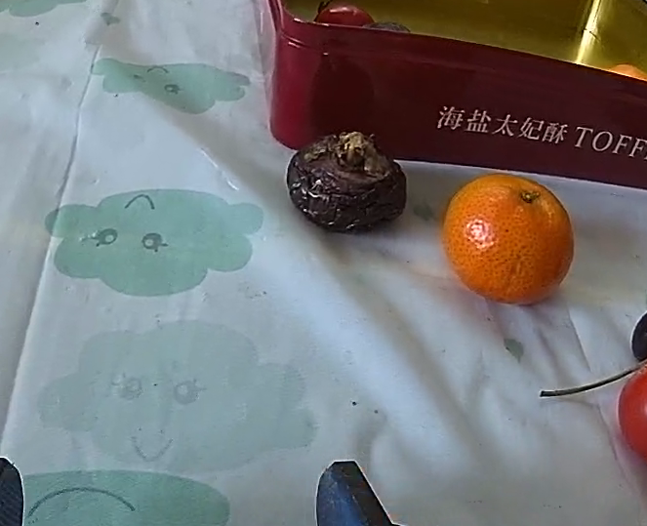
Between the point at x=158, y=518 and the point at x=617, y=324, what's the distance (meters)? Return JSON. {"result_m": 0.159}
Range to the point at x=559, y=189 (meters)? Return JSON. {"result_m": 0.234}
0.26m — is the point at x=643, y=521 closer than that to the camera? Return JSON. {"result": true}
closest to cam between the point at x=617, y=324 and the point at x=72, y=288? Return JSON. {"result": "point at x=72, y=288"}
Could you check if the point at x=158, y=518 is closer to the camera than 0.08m? Return JSON. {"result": false}
